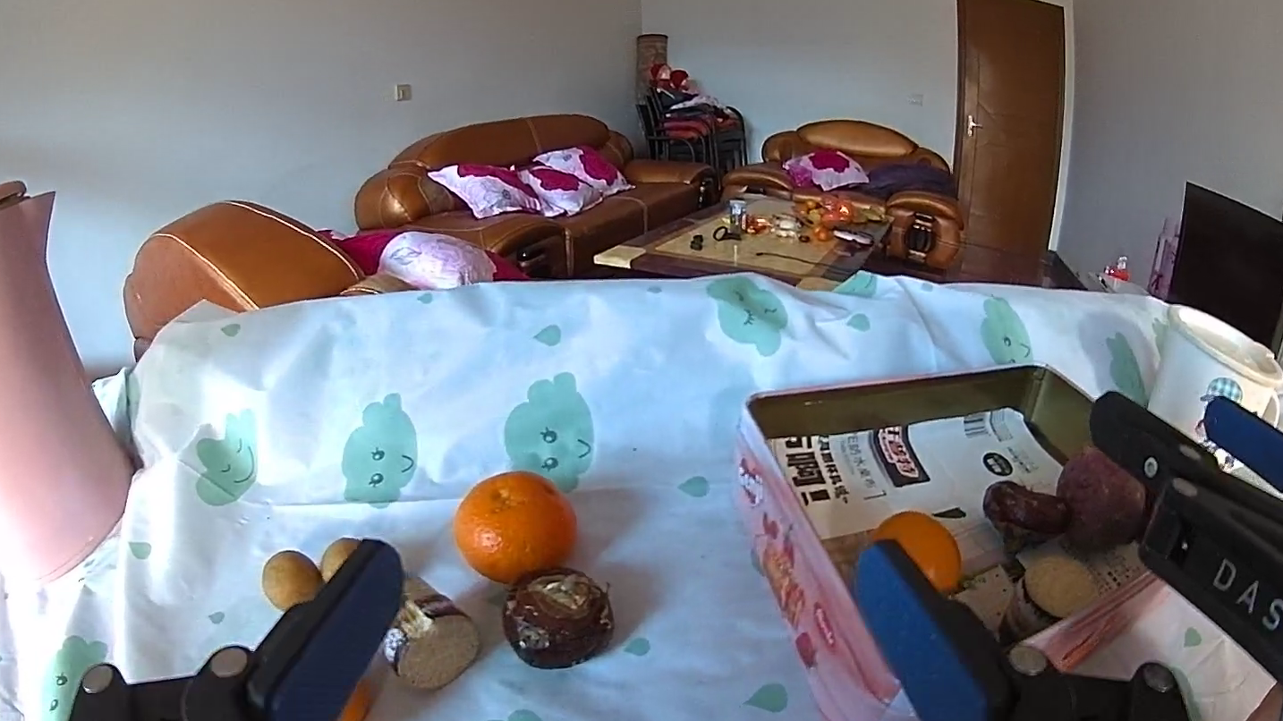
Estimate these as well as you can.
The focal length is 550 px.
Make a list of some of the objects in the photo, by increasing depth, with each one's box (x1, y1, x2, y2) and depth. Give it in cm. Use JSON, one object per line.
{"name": "orange fruit", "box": [873, 511, 962, 595], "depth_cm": 16.7}
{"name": "small round potato", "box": [261, 550, 324, 612], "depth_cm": 17.6}
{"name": "small round potato", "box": [320, 538, 361, 581], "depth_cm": 18.8}
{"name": "orange fruit", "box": [453, 471, 577, 585], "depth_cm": 19.2}
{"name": "brown leather sofa", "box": [123, 201, 364, 357], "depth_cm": 92.7}
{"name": "pink floral pillow", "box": [378, 231, 495, 290], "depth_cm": 123.5}
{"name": "coffee table", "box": [594, 196, 873, 290], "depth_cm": 175.3}
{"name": "brown leather sofa", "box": [355, 115, 717, 276], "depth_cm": 220.4}
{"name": "pink floral pillow", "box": [429, 164, 544, 218], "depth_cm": 220.7}
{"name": "pink floral pillow", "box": [521, 165, 604, 216], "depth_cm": 254.1}
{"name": "brown leather sofa", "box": [722, 119, 964, 270], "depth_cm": 280.4}
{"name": "pink floral pillow", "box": [534, 147, 633, 195], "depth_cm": 291.8}
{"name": "pink floral pillow", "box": [783, 149, 868, 191], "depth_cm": 314.9}

